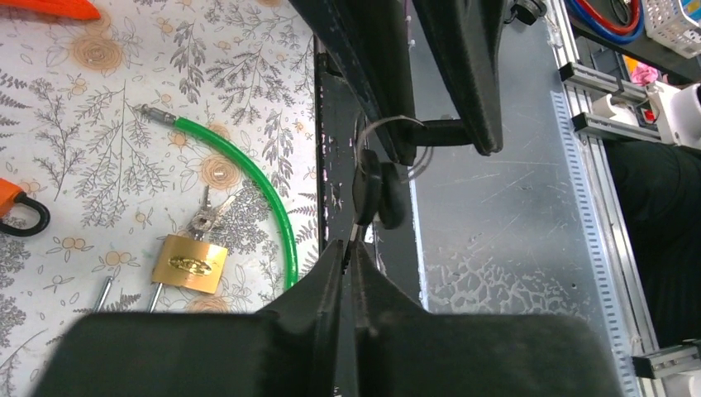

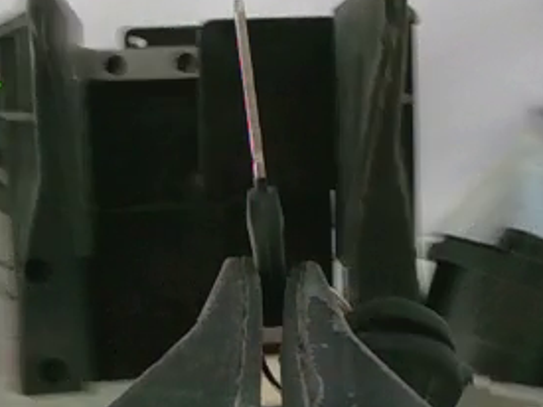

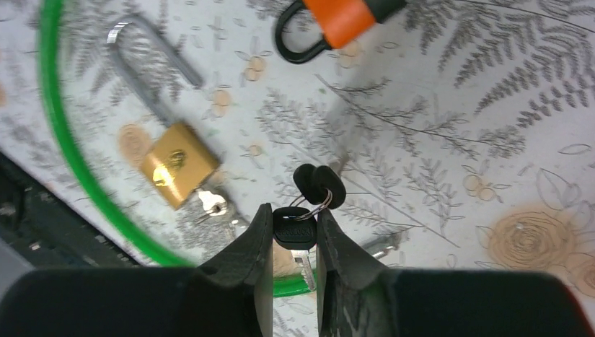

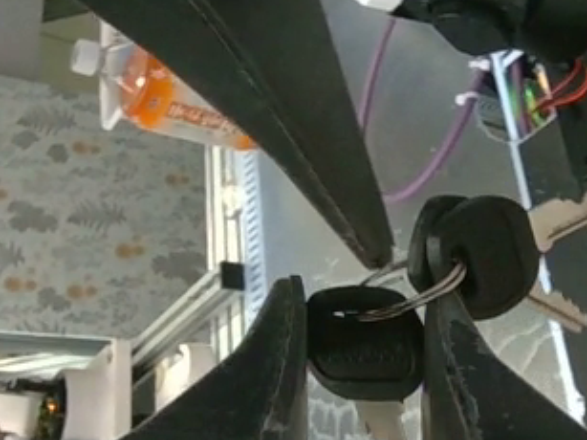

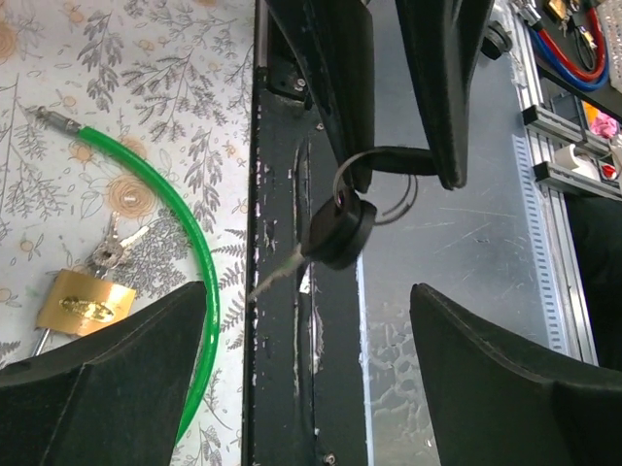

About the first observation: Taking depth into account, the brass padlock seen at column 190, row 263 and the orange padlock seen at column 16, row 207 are 148 mm apart.
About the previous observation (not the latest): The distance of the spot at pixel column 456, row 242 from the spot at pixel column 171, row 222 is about 2218 mm.
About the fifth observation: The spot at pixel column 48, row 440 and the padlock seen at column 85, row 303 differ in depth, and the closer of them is the spot at pixel column 48, row 440.
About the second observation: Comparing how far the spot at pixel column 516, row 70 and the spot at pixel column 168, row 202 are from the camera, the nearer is the spot at pixel column 168, row 202.
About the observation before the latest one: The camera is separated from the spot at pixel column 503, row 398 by 96 mm.
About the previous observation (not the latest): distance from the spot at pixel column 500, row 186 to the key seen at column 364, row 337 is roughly 419 mm
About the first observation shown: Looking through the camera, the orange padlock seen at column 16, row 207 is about 300 mm away.
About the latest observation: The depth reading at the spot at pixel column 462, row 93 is 103 mm.
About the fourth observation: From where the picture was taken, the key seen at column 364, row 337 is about 142 mm away.
